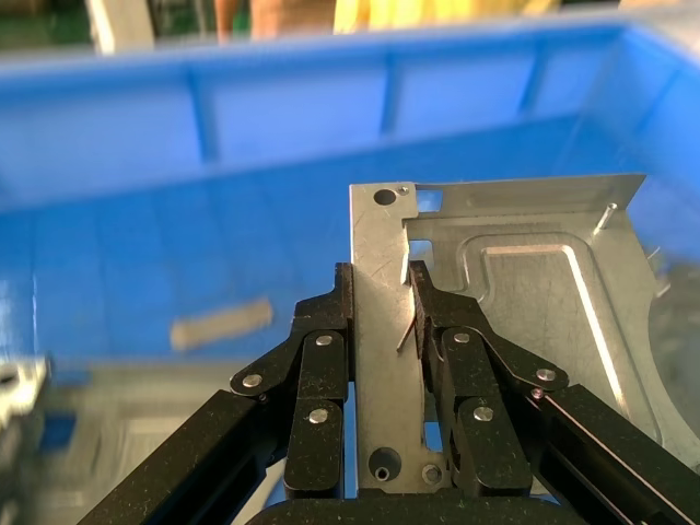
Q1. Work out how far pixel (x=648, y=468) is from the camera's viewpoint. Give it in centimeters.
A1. 8.2 cm

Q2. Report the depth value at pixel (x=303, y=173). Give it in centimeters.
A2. 33.5 cm

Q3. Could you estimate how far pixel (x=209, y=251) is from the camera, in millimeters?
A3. 280 mm

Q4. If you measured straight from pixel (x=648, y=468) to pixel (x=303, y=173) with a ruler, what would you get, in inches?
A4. 11.2 in

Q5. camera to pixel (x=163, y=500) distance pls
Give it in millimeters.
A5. 77 mm

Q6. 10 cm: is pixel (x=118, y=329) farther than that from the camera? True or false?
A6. true

